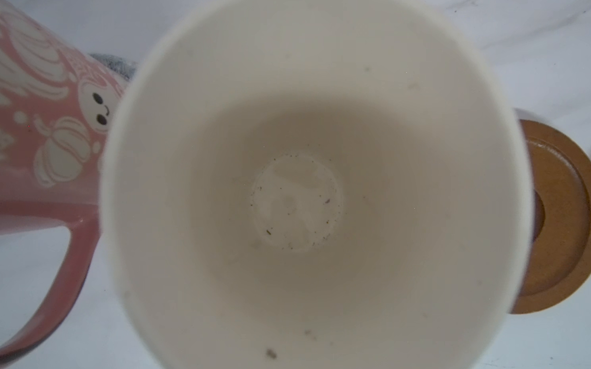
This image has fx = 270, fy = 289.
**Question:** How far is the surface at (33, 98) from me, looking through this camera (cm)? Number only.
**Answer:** 8.7

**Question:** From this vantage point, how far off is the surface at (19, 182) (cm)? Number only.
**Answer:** 8.7

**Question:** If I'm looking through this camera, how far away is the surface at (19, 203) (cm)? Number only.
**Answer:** 8.9

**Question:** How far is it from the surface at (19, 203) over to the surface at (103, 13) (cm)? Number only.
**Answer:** 15.1

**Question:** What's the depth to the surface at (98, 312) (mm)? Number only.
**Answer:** 176

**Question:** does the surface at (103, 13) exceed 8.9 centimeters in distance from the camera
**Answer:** Yes.

